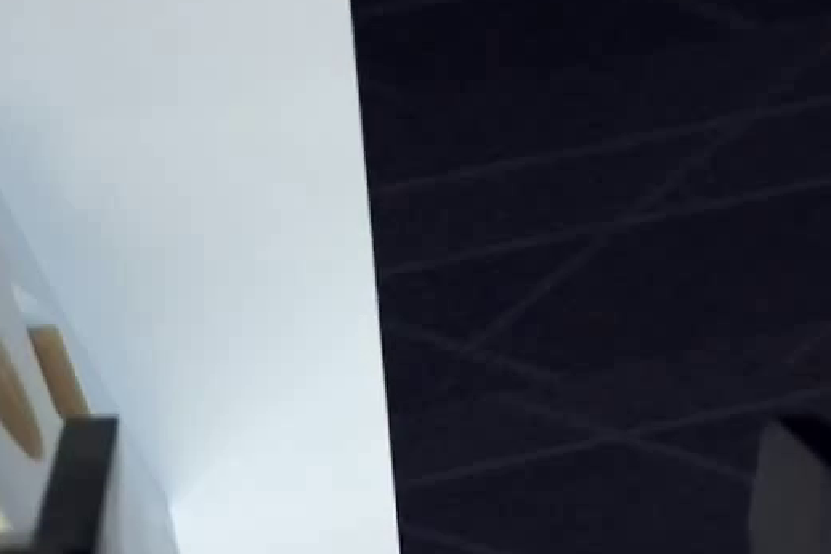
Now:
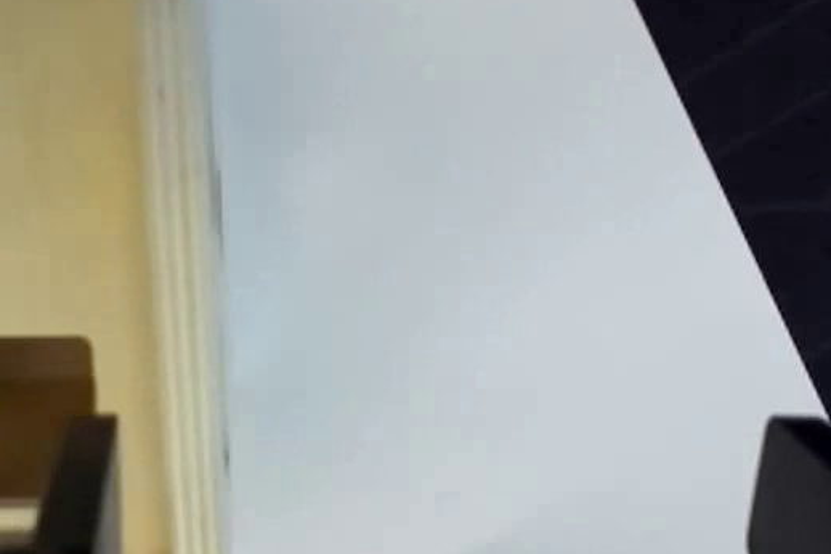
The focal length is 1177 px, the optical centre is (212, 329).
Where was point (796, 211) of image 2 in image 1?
[442, 346]
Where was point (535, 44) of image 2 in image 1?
out of view
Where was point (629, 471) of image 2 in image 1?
[182, 479]
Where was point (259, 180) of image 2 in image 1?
out of view
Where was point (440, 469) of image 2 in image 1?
out of view
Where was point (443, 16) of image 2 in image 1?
out of view
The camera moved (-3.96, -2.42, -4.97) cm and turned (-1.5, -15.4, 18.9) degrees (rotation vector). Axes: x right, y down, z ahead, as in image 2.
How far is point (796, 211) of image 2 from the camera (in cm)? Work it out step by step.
Match in image 1: (442, 346)
Lens distortion: small
Without the rotation = (442, 346) rotated by (1.5, 15.4, -18.9) degrees = (779, 178)
Parallax in y = 178 - 211 = -33 px
Pixels from centre = 178 - 329 = -151 px
Depth = (focal length * move down - pixels from centre * move ahead) / parallax = (1177 * (-2.42) - (-151) * (-4.97)) / (-33) = (-2848.34 - 750.47) / (-33) = -3598.81 / (-33) = 109.1 cm
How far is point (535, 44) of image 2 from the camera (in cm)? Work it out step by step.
Match in image 1: out of view, so can't triangulate
Depth ≈ 31.9 cm
